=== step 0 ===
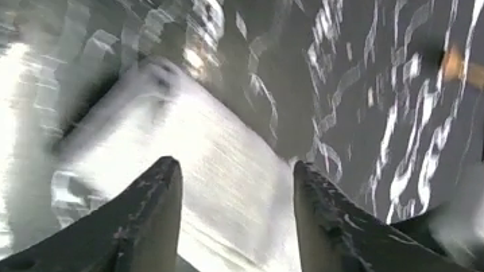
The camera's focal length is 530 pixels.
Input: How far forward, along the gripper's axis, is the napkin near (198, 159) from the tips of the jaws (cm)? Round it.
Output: 10
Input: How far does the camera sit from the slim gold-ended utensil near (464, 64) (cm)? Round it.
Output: 49
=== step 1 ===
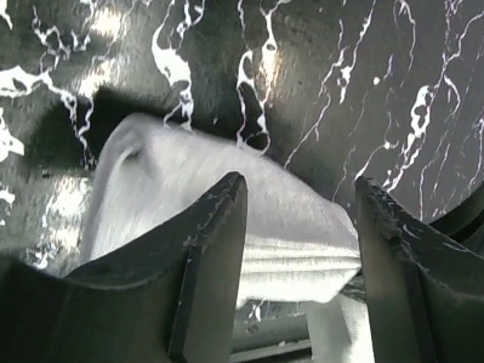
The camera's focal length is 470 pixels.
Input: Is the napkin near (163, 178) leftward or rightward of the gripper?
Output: left
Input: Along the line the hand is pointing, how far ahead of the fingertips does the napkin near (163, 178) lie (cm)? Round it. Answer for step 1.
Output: 4
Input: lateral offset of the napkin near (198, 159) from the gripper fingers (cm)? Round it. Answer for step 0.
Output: 3 left
